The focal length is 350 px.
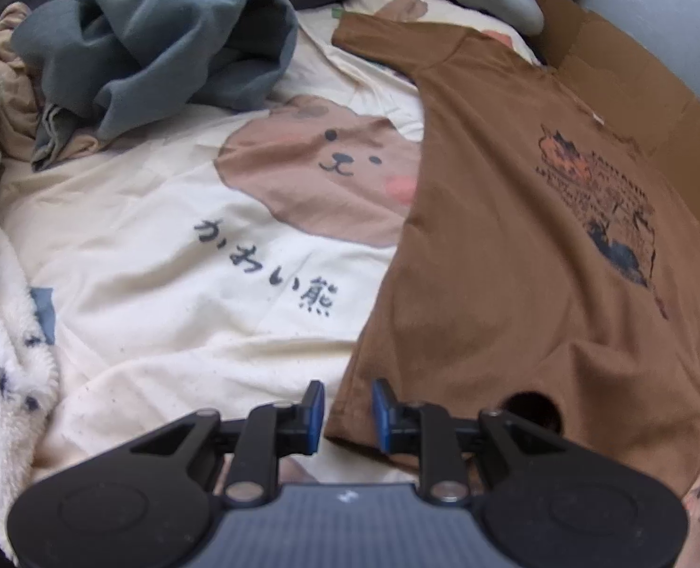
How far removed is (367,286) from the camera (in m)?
0.208

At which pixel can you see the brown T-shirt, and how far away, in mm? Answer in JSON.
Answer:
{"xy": [530, 257], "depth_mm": 235}

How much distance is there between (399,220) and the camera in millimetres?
234

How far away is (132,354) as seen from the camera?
0.483ft

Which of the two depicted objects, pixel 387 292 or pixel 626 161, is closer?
pixel 387 292

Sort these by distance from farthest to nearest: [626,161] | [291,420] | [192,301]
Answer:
[626,161] → [192,301] → [291,420]

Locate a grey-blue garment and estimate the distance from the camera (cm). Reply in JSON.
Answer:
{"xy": [162, 46], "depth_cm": 19.5}

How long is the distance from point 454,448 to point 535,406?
120mm

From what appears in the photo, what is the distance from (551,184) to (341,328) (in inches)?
10.44

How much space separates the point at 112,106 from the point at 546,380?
1.104 ft

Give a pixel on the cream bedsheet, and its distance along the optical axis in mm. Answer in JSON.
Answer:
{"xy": [162, 281], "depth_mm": 173}

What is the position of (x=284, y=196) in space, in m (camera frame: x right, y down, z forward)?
(-0.043, -0.058, 0.222)

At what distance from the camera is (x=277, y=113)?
28.0 cm

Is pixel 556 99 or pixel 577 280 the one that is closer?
pixel 577 280

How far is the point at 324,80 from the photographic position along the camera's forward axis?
31.8 centimetres

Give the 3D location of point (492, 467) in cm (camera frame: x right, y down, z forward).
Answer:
(3.5, 4.4, 7.1)

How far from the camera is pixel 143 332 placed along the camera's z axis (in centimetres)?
15.6

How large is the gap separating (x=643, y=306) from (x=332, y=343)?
11.12 inches

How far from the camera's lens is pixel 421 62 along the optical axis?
1.173 feet

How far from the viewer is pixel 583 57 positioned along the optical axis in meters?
0.516
